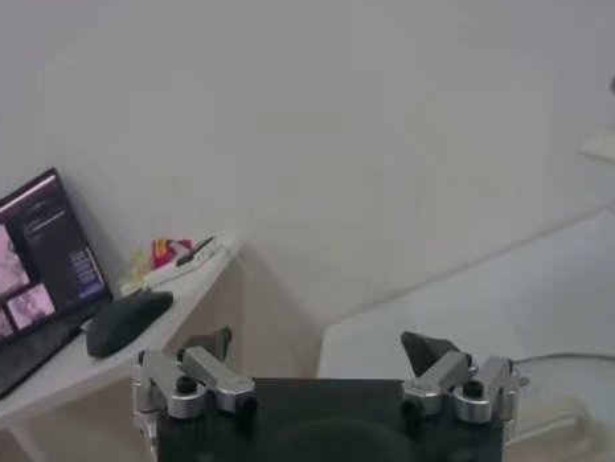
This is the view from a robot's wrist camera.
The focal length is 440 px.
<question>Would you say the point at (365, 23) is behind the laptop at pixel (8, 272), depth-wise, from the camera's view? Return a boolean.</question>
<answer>false</answer>
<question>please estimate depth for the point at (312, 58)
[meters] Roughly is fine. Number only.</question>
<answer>0.63</answer>
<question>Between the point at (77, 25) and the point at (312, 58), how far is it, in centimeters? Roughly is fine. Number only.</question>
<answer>38</answer>
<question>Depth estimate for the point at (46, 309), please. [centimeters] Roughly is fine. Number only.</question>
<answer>77</answer>
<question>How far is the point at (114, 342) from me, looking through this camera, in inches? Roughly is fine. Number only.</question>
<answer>18</answer>
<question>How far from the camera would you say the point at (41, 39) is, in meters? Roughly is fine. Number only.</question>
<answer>0.68</answer>
